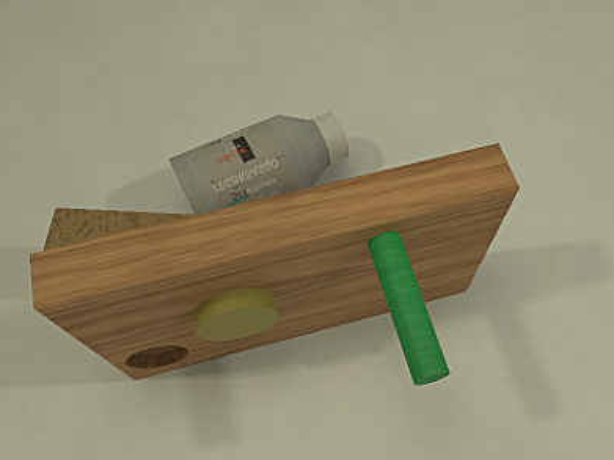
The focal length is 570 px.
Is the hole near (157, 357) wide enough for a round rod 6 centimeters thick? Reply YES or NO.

NO

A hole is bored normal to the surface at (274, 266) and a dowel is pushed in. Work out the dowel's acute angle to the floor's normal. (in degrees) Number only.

90

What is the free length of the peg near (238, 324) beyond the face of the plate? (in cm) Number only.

1

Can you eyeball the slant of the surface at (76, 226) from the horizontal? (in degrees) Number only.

0

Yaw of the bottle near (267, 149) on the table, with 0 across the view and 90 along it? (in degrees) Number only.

26

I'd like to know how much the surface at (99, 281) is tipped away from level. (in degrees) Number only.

0

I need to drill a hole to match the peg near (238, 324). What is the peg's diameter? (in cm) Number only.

4

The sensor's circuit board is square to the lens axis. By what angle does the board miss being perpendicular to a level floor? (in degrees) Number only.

61

